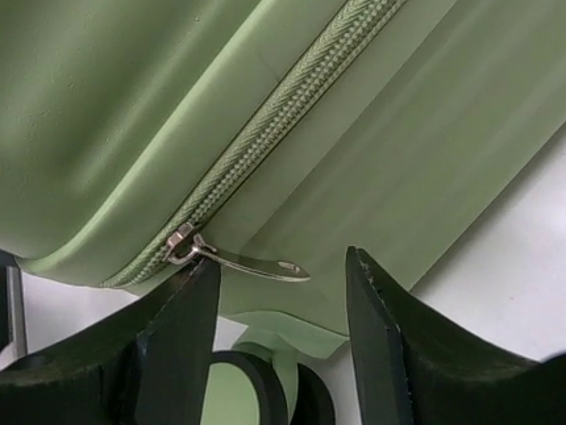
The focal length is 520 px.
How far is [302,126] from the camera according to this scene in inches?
5.42

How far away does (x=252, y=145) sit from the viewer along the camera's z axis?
133 millimetres

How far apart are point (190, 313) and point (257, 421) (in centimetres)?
10.4

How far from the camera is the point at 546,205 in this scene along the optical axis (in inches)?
7.73

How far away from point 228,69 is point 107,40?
0.027 metres

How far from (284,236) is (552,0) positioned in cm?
10.9

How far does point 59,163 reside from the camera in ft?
0.403

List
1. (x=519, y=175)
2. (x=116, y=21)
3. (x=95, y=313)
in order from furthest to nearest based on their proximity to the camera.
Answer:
(x=95, y=313) > (x=519, y=175) > (x=116, y=21)

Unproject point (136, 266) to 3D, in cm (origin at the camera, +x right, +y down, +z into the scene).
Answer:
(-3.9, 1.4, 14.1)

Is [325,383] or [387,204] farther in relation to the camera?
[325,383]

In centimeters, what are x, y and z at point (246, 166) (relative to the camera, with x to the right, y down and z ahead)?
(-1.0, -1.3, 13.6)

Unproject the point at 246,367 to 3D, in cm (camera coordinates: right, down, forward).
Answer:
(-1.4, 5.9, 20.3)

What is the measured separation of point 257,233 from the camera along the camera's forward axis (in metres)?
0.155

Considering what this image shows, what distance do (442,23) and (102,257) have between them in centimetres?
11.2

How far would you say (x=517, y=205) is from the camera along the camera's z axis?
0.671ft

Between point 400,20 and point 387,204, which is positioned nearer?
point 400,20

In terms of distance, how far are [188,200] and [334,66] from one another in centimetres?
5.1

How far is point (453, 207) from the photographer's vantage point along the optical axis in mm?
191

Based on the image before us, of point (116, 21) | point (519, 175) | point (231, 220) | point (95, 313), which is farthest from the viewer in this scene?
point (95, 313)

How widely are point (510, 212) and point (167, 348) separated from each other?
0.162 metres

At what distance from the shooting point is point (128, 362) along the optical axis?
7.5 centimetres

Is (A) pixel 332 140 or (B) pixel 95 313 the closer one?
(A) pixel 332 140

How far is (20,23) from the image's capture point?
0.350 feet
